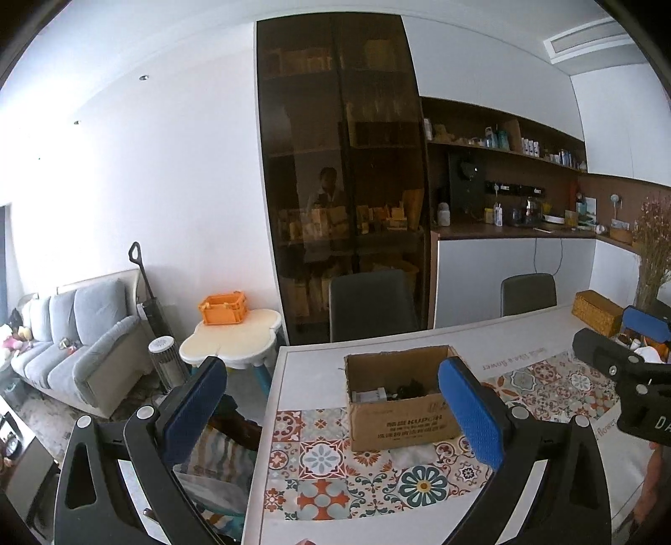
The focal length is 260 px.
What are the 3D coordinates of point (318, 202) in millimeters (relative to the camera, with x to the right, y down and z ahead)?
(-72, -427, 1288)

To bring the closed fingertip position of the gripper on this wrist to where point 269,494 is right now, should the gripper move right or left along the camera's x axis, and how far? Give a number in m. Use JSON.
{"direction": "left", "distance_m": 0.116}

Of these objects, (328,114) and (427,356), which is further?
(328,114)

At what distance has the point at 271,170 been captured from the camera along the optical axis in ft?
3.91

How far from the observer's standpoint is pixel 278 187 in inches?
48.49

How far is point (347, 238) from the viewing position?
136.0 cm

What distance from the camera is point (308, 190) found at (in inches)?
49.68

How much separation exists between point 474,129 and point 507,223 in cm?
67.7

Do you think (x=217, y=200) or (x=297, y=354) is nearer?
(x=297, y=354)

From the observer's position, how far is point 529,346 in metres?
0.66

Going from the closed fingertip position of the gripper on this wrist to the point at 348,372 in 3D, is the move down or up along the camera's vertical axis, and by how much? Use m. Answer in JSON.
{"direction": "down", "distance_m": 0.145}

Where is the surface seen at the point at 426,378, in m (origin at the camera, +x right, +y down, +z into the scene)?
(0.215, 0.214, 0.538)

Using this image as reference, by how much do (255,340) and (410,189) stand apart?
3.919 feet

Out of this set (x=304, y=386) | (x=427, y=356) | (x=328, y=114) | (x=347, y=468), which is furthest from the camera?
(x=328, y=114)

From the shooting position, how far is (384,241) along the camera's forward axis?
139.8 centimetres

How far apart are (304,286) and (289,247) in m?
0.25

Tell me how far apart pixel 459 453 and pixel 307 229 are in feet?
3.94

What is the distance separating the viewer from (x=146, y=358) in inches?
62.70

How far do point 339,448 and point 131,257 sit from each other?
5.372 ft

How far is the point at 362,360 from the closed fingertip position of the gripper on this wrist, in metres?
0.42

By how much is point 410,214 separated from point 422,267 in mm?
314

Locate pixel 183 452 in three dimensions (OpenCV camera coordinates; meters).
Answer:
(-0.053, 0.060, 0.066)

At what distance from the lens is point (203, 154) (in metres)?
1.43

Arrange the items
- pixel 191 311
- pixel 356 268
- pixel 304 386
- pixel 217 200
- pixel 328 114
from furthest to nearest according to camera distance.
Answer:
1. pixel 191 311
2. pixel 217 200
3. pixel 356 268
4. pixel 328 114
5. pixel 304 386

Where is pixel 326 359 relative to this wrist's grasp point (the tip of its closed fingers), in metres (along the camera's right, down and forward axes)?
(-0.020, 0.191, 0.634)

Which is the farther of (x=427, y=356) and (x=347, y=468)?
(x=427, y=356)

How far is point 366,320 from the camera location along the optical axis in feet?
3.69
